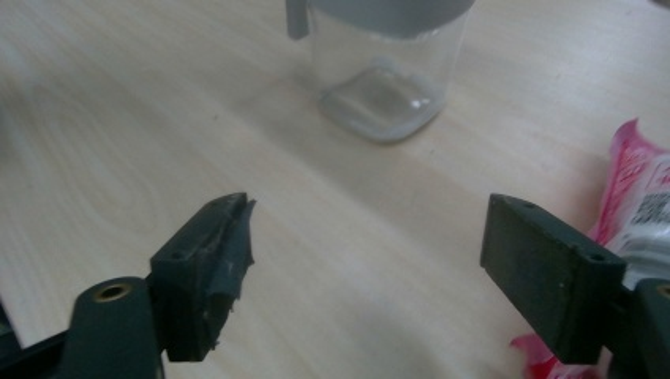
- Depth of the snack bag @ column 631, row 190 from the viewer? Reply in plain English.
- The camera sees the snack bag @ column 631, row 190 at a depth of 14.6 centimeters.
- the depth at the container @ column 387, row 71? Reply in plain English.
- From the lens, the container @ column 387, row 71 is about 24.8 centimeters away.
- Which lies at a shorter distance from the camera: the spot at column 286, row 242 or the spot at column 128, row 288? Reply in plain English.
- Comparing the spot at column 286, row 242 with the spot at column 128, row 288, the nearer to the camera is the spot at column 128, row 288.
